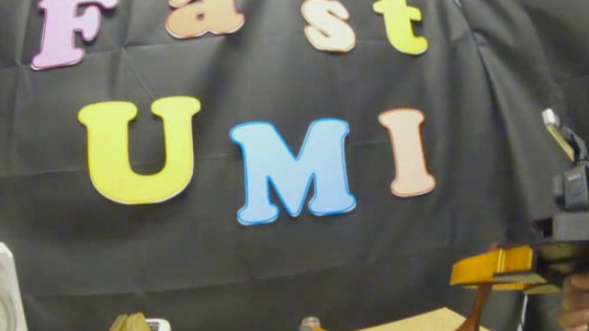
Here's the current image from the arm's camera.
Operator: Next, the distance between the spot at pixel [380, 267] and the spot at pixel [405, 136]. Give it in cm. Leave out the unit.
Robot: 47.2
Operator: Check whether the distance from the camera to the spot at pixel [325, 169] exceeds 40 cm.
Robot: Yes.
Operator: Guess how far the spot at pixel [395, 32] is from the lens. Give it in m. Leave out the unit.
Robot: 1.171
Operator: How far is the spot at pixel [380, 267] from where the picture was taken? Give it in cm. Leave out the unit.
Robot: 101.7
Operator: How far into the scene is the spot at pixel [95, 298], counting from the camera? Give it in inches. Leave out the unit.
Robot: 31.3
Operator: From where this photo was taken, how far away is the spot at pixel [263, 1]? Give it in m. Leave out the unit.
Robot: 1.054
